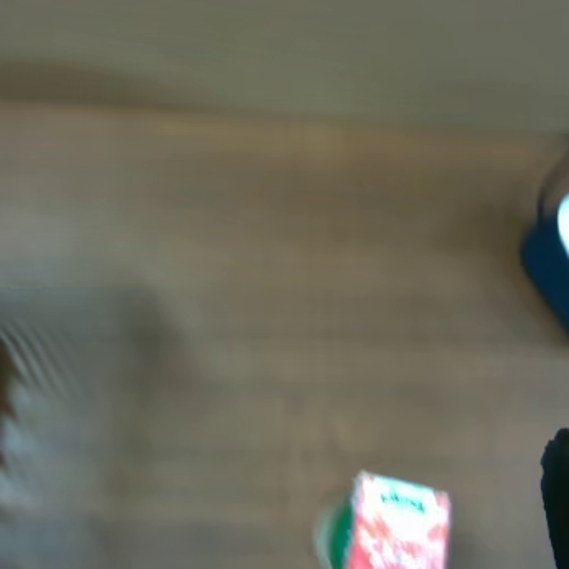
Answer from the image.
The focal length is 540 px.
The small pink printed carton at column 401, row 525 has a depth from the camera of 306mm.
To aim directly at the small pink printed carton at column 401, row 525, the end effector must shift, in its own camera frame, down.
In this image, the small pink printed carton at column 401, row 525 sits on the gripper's right.
